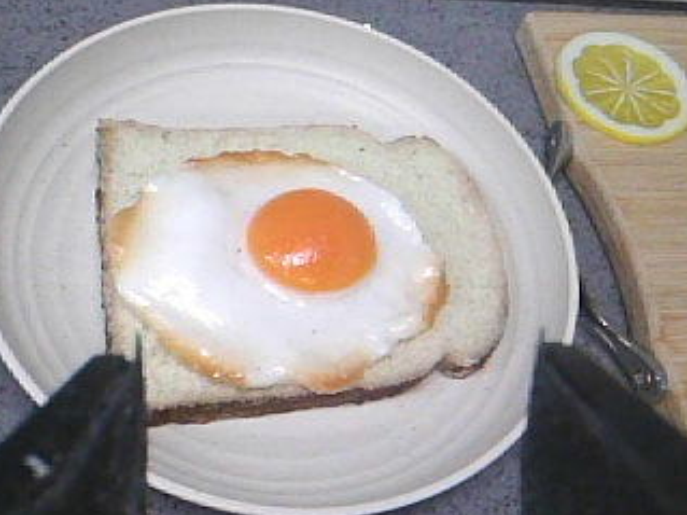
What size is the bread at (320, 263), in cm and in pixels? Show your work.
Real size ≈ 13.4 cm
Opposite edges: (102, 273), (500, 255)
Apparent size = √((500 - 102)² + (273 - 255)²) = 398 px
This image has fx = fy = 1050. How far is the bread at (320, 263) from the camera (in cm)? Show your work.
Depth = focal length · real size / apparent size = 1050 · 13.4 / 398 = 35.4 cm
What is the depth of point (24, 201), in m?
0.344
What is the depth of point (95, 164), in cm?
36.6
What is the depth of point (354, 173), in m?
0.364
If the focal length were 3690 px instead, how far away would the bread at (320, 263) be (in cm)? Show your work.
Depth = focal length · real size / apparent size = 3690 · 13.4 / 398 = 124.2 cm
